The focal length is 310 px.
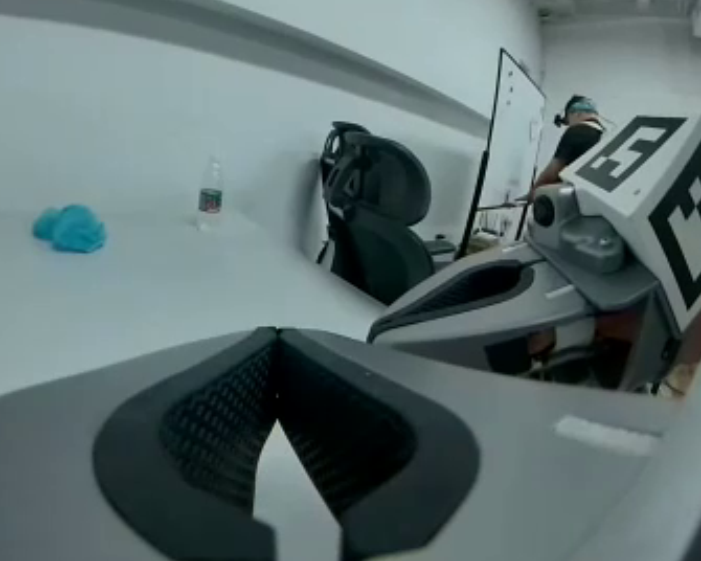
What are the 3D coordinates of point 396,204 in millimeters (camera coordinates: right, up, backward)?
(93, 145, -616)

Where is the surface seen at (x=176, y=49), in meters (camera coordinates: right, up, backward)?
(-0.550, 0.738, -0.732)

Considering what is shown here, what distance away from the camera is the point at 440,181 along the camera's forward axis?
2.258m

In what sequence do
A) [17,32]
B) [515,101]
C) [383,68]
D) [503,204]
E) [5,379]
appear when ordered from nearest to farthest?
[5,379], [17,32], [383,68], [515,101], [503,204]

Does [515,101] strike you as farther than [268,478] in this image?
Yes

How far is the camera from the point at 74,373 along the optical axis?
0.988 feet

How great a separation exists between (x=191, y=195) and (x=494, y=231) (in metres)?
3.184

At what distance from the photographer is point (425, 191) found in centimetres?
58.7

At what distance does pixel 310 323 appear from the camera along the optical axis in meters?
0.566

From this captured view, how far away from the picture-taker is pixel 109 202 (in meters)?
0.807

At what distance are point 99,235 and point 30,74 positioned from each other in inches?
22.60

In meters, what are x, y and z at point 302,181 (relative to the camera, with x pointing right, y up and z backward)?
(-0.212, 0.449, -1.383)

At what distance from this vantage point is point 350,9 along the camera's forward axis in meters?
1.021

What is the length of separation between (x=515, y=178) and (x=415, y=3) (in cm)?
136.2

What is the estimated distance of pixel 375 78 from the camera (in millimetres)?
1426

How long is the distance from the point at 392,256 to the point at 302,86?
3.107ft

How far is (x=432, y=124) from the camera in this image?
194.0 cm

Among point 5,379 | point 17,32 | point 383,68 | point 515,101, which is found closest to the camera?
point 5,379

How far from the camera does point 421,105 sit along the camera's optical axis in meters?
1.786

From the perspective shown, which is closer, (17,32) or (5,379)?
(5,379)

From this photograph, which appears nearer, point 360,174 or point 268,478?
point 268,478

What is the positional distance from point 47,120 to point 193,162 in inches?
20.24

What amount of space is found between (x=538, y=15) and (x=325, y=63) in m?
3.577
